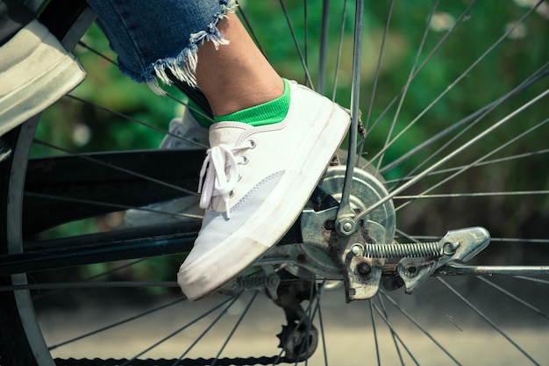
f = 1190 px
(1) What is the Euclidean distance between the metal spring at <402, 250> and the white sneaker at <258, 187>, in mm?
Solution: Approx. 178 millimeters.
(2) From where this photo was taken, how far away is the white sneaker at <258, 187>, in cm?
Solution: Approx. 124.2 centimeters.
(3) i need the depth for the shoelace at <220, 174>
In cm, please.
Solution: Approx. 124.3 centimeters.
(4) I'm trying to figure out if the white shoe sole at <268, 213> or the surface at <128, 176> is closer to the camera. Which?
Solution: The white shoe sole at <268, 213>.
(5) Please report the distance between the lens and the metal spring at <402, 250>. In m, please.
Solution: Approx. 1.292 meters.
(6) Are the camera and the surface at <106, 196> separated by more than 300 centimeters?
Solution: No.
